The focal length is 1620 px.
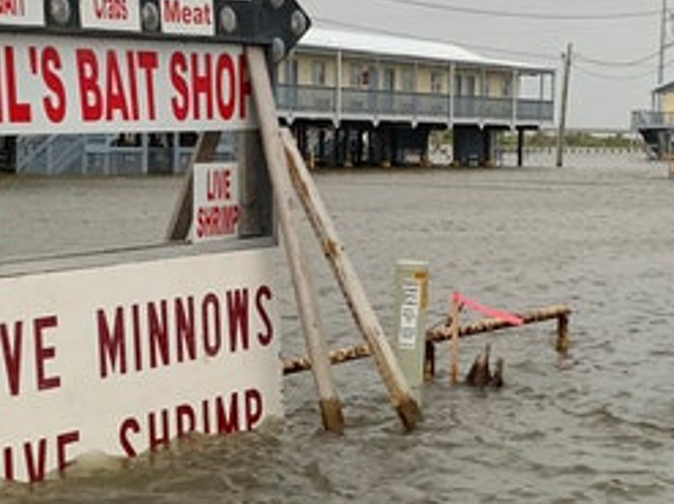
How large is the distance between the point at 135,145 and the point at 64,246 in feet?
119

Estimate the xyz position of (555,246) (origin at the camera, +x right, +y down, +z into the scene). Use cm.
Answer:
(420, -10, 3106)

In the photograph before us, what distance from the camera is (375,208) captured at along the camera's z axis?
141 feet

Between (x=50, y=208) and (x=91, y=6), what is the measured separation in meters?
29.9

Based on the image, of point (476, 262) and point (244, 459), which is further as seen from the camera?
point (476, 262)

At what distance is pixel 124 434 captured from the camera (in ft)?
32.3

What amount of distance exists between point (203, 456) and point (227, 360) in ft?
2.88

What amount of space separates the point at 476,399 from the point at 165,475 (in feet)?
12.6

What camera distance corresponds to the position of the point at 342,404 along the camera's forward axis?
12378 millimetres

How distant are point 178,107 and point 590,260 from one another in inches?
719

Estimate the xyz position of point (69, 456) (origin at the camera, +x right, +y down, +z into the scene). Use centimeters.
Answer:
(-156, 120, 944)

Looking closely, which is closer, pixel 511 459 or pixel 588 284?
pixel 511 459

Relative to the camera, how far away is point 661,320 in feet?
61.5

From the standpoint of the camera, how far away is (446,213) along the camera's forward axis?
41.4 metres

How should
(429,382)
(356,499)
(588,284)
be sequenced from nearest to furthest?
(356,499), (429,382), (588,284)

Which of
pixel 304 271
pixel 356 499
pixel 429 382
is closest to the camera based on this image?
pixel 356 499

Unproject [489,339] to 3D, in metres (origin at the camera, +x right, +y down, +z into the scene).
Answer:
(1.55, 0.89, 16.35)

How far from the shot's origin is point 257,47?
1110 cm

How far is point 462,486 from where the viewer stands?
9654 mm

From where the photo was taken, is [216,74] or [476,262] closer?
[216,74]

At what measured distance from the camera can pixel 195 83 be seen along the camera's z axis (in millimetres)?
10587

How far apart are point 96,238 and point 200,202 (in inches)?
773

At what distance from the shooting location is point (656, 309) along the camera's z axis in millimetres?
19936
